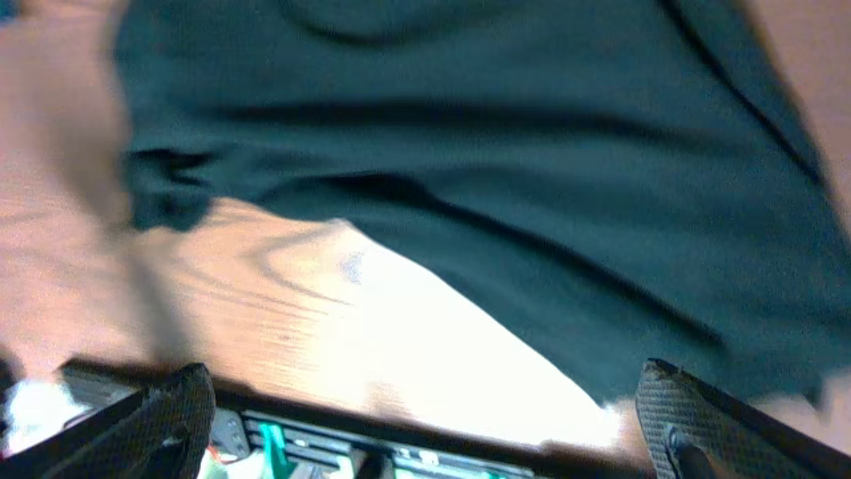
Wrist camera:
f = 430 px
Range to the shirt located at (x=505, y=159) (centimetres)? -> 28.8 centimeters
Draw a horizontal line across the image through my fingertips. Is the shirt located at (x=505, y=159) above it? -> yes
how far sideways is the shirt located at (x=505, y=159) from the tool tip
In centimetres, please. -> 5.5 centimeters right
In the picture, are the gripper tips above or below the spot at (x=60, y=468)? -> above
